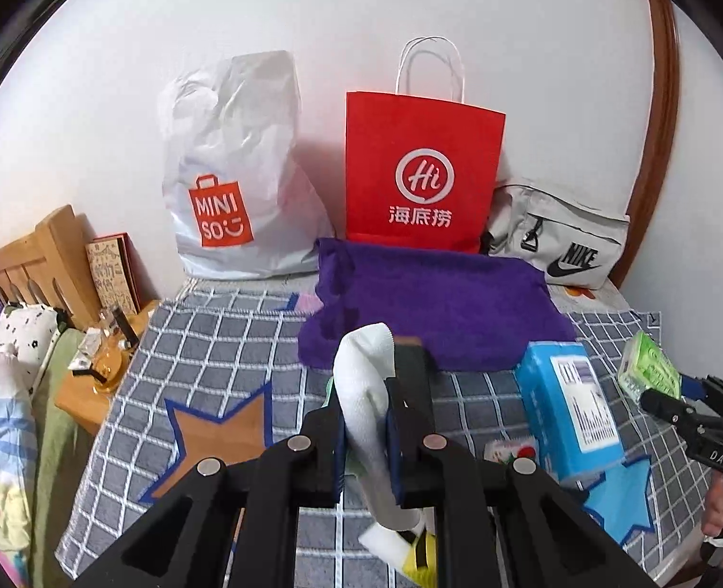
Which has the lower depth value, the purple towel at (x=441, y=300) or the blue tissue box at (x=570, y=405)?
[A] the blue tissue box
[B] the purple towel
Answer: [A] the blue tissue box
Depth estimate for the red paper bag at (x=422, y=171), please.
[A] 22 cm
[B] 39 cm
Answer: [B] 39 cm
Depth to the white glove at (x=364, y=377), please.
[A] 17 cm
[B] 6 cm
[C] 10 cm
[D] 3 cm
Answer: [C] 10 cm
Work out how far the grey Nike pouch at (x=565, y=238) is from the camera's viewpoint.
[A] 7 cm
[B] 13 cm
[C] 42 cm
[D] 24 cm
Answer: [C] 42 cm
